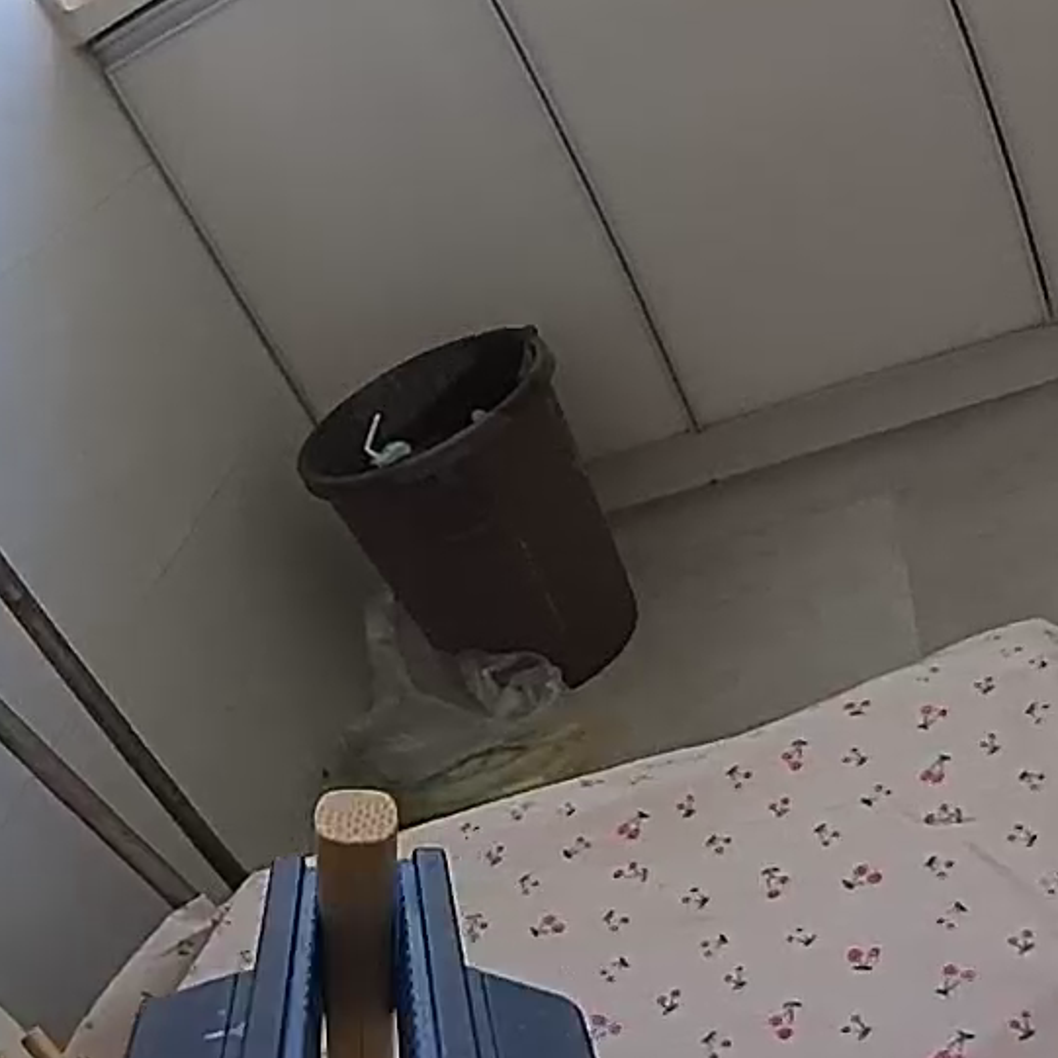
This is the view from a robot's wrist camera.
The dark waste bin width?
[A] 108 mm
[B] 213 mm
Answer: B
